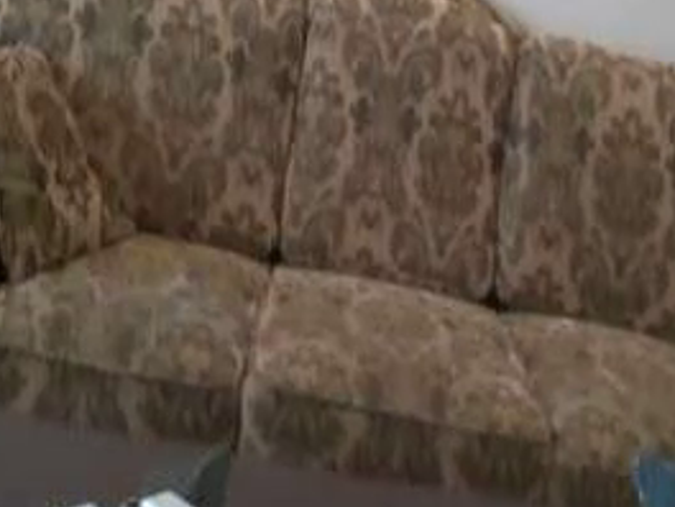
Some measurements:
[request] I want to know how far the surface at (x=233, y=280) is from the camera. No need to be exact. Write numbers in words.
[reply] one hundred eighty-six centimetres
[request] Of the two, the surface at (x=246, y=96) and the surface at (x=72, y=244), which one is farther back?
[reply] the surface at (x=246, y=96)
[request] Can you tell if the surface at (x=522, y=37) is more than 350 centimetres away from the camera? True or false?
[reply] false
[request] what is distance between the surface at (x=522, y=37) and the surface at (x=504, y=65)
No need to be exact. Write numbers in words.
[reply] nine centimetres
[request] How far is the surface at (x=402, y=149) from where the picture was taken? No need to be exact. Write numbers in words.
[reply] two hundred seven centimetres
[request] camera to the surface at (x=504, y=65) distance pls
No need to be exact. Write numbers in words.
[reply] two hundred ten centimetres
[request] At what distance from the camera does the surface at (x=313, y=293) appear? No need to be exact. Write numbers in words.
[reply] one hundred eighty-seven centimetres
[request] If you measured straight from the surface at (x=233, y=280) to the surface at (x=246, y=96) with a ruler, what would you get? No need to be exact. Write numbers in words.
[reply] thirty-nine centimetres
